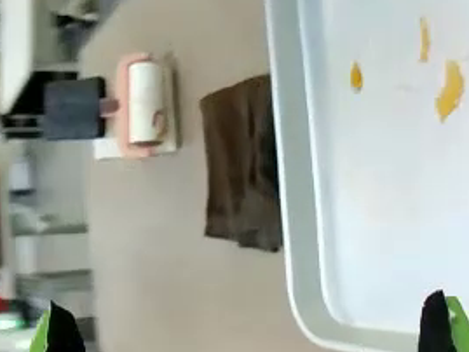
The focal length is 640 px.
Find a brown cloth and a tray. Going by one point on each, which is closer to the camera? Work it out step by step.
Brown cloth: at (237, 122), depth ~ 65.9 cm
Tray: at (440, 159), depth ~ 41.7 cm
Comparison: 41.7 < 65.9
Closer: tray
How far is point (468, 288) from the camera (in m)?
0.390
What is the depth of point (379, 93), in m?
0.472
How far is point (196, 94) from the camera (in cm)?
76.9
